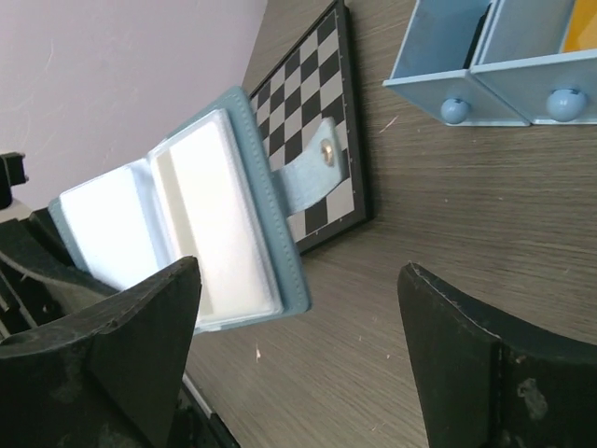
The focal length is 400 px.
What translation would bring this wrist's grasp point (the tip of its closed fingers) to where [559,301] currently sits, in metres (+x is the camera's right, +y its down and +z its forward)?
(0.152, 0.028, 0.080)

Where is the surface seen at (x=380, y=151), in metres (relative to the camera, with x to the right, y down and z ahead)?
(0.079, -0.070, 0.390)

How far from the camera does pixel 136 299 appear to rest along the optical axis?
0.339 ft

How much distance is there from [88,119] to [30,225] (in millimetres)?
492

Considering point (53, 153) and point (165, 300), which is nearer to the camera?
point (165, 300)

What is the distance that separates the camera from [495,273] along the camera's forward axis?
26.5 centimetres

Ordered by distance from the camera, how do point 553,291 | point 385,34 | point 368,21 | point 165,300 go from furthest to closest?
point 368,21
point 385,34
point 553,291
point 165,300

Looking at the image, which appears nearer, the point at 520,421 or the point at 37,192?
the point at 520,421

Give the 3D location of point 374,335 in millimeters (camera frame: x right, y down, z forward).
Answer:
(64, 93, 335)

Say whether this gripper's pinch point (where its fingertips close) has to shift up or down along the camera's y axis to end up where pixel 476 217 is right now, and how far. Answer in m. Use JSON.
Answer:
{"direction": "up", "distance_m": 0.022}

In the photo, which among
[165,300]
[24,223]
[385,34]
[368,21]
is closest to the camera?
[165,300]

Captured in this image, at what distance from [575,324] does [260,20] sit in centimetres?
76.3

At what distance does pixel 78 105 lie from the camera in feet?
2.229

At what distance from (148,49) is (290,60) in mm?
317

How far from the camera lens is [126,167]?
0.214 m

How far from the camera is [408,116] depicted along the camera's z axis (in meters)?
0.371

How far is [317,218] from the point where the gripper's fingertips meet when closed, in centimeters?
26.1

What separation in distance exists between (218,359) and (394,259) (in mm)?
316

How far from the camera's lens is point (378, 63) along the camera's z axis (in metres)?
0.428

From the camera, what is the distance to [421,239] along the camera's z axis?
1.057ft

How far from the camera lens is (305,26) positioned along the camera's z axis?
1.951 ft

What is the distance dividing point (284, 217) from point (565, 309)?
176mm

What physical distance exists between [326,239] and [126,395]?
1.007 ft

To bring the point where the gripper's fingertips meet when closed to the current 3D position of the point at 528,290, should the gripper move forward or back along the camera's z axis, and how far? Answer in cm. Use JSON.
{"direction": "forward", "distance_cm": 9.5}

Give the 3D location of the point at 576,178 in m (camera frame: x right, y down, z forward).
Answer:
(0.169, -0.027, 0.239)

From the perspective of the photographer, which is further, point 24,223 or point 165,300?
point 24,223

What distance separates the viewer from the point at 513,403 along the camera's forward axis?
0.220 feet
